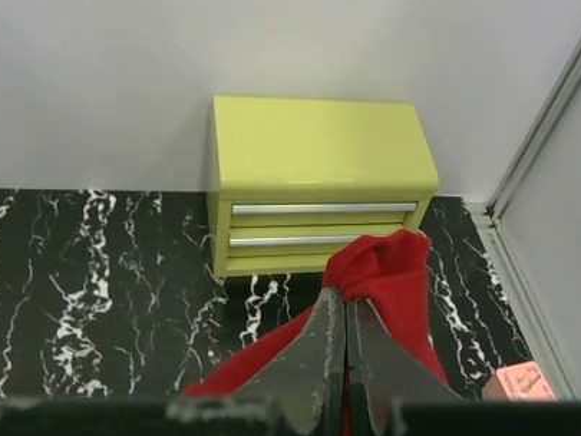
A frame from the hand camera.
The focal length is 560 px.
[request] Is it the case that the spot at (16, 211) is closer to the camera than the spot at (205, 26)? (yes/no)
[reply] no
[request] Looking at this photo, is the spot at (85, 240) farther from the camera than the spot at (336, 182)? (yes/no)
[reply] yes
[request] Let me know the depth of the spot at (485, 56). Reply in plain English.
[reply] Close to 75.7 cm.
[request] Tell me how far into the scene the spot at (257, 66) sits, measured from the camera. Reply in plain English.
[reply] Depth: 73.0 cm.
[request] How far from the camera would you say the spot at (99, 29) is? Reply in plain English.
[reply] I'd estimate 67.2 cm.
